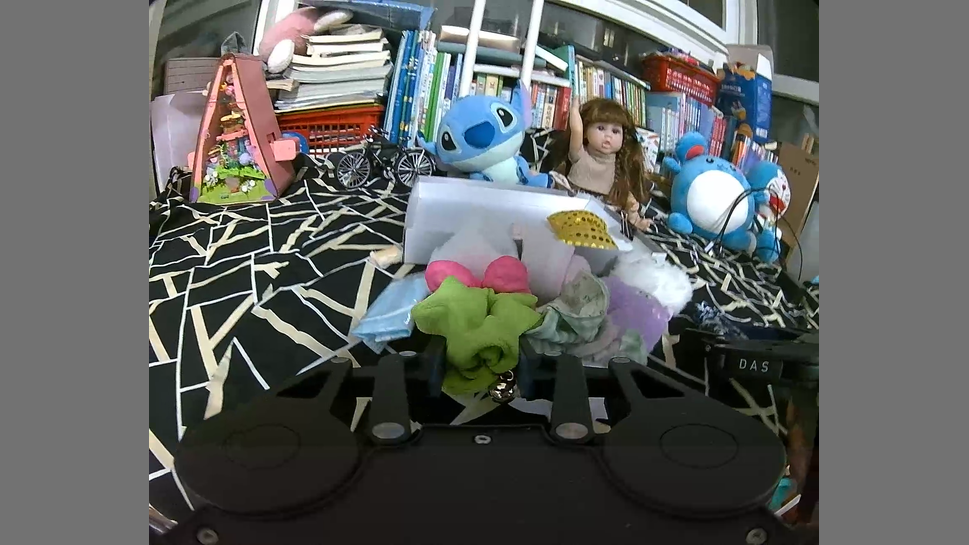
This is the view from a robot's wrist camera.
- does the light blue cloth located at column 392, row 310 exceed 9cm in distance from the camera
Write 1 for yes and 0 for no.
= 1
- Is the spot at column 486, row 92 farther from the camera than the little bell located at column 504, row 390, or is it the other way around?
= spot at column 486, row 92
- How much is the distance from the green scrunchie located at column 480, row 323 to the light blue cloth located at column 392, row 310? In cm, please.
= 8.0
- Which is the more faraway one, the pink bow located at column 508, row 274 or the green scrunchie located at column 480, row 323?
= pink bow
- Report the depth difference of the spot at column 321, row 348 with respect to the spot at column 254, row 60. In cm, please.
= -14.8
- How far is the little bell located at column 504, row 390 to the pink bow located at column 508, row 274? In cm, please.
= 6.3
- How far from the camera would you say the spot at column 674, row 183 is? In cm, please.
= 56.6
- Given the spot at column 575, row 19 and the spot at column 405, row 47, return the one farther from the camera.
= spot at column 575, row 19
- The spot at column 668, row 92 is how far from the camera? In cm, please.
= 60.1
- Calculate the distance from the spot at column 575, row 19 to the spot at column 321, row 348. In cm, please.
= 99.4
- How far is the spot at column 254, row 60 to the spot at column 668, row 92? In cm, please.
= 89.9
